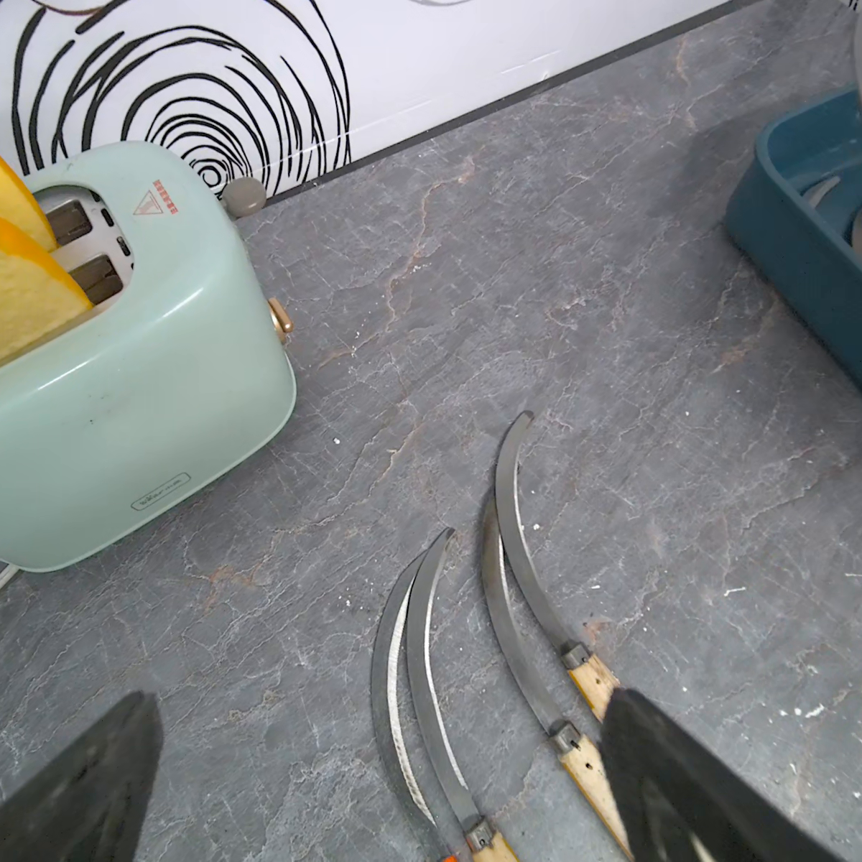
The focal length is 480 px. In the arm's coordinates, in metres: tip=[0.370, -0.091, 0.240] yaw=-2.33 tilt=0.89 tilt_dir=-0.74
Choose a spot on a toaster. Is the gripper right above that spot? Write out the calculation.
Toaster: pixel (17, 471)
Spot straight below the gripper: (385, 677)
Error right in the image ≈ -0.177 m
Error up in the image ≈ 0.087 m
Image right, in the arm's axes = (cos(yaw), sin(yaw)) = (cos(-2.33), sin(-2.33)) = (-0.688, -0.725)
Image up, in the arm's axes = (-sin(yaw), cos(yaw)) = (0.725, -0.688)
Move = error right · image right + error up · image up = -0.177 · (-0.688, -0.725) + 0.087 · (0.725, -0.688) = (0.185, 0.068) m
Target = tip + move = (0.370, -0.091) + (0.185, 0.068) = (0.555, -0.023) m
Distance to move = √(0.185² + 0.068²) = 0.197 m
Lined up (within 0.02 m)? 0.197 ≥ 0.02, so no
